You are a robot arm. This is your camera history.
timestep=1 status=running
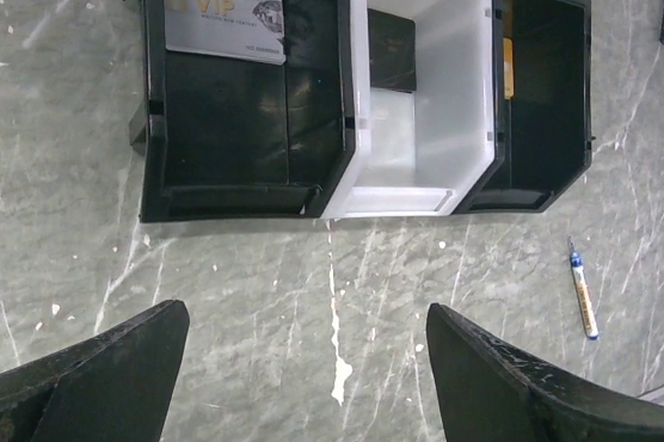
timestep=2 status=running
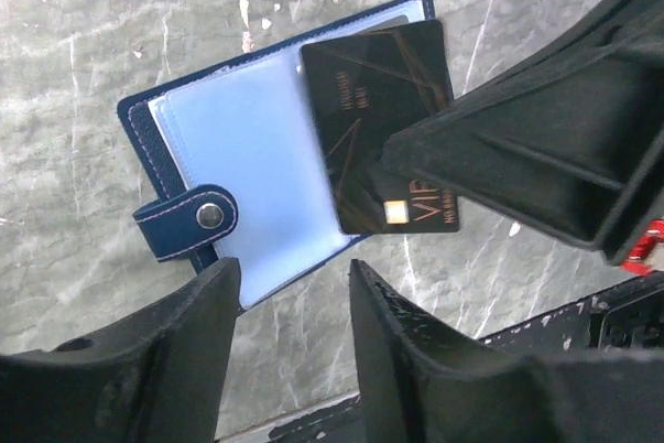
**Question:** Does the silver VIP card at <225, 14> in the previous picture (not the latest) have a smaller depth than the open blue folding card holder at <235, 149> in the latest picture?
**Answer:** Nope

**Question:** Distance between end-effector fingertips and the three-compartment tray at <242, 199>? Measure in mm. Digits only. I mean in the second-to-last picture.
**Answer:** 164

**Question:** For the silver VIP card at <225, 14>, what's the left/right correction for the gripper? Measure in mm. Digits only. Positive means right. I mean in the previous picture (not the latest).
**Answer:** -71

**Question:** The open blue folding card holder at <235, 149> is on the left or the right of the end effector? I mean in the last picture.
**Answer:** left

